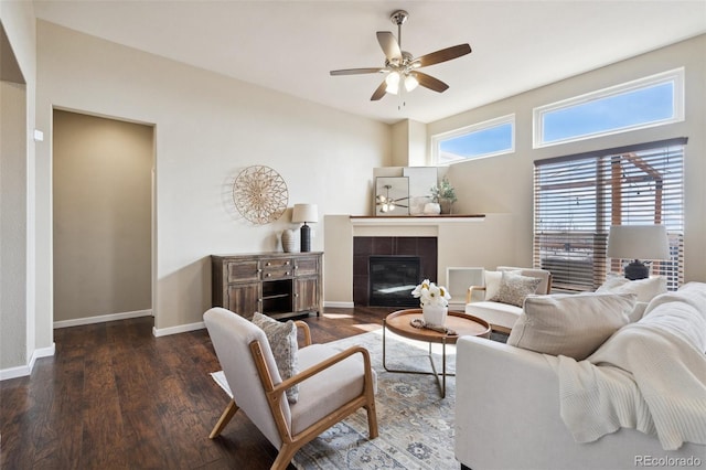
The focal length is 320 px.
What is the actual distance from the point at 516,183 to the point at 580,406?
4.21 metres

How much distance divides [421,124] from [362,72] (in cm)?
327

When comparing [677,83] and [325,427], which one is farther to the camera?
[677,83]

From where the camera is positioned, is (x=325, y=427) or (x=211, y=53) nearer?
(x=325, y=427)

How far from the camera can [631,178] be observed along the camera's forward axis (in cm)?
376

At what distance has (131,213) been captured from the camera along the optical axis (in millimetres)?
4590

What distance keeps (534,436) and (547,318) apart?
48 cm

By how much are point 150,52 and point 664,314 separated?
200 inches

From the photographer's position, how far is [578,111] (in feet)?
14.0

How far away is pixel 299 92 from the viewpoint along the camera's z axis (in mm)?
4777

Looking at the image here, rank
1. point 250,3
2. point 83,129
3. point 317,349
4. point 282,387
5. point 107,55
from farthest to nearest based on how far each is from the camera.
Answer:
1. point 83,129
2. point 107,55
3. point 250,3
4. point 317,349
5. point 282,387

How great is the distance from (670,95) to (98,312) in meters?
7.39

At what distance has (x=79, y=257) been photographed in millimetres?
4238

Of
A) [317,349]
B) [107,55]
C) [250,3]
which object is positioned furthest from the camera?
[107,55]

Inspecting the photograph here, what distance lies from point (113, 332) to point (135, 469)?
2.81 m

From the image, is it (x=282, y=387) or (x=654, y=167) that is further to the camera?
(x=654, y=167)

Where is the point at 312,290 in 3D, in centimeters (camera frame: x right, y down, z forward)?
(-58, 81, 470)

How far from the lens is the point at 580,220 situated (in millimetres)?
4180

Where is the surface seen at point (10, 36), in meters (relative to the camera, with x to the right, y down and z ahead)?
(-2.28, -1.32, 2.16)

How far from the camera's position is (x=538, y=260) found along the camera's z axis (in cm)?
455

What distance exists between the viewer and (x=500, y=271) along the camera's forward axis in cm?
397

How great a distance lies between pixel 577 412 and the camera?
3.96ft

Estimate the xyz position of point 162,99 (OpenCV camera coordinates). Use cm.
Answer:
(-226, -160, 385)
